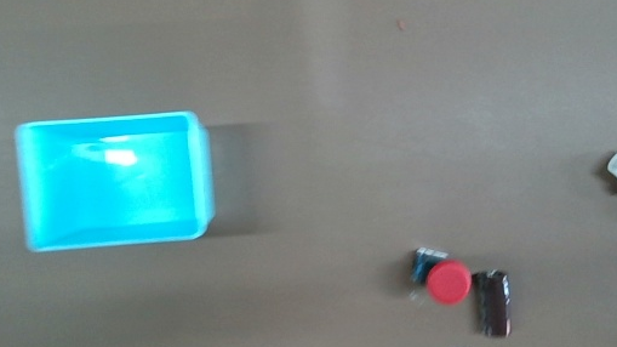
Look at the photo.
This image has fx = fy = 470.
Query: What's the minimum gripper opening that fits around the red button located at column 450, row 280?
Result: about 3.9 cm
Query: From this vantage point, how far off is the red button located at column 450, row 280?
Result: about 40.6 cm
